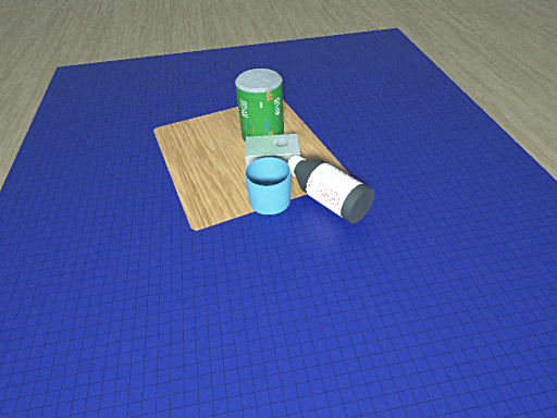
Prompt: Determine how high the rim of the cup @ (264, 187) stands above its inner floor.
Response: Approximately 47 mm.

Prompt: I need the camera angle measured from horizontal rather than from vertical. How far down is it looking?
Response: Approximately 45°.

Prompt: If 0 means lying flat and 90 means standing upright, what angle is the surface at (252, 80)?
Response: Approximately 0°.

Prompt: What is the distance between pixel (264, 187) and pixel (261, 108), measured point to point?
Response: Approximately 160 mm.

